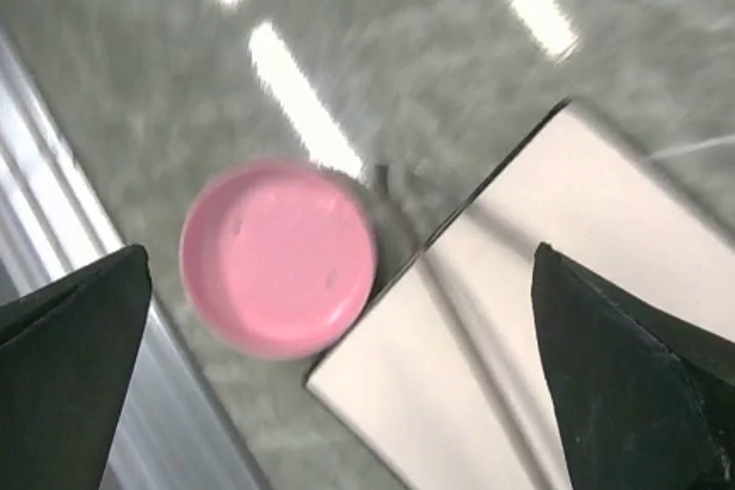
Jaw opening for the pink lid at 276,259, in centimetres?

11.2 centimetres

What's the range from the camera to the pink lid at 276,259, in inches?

15.8 inches

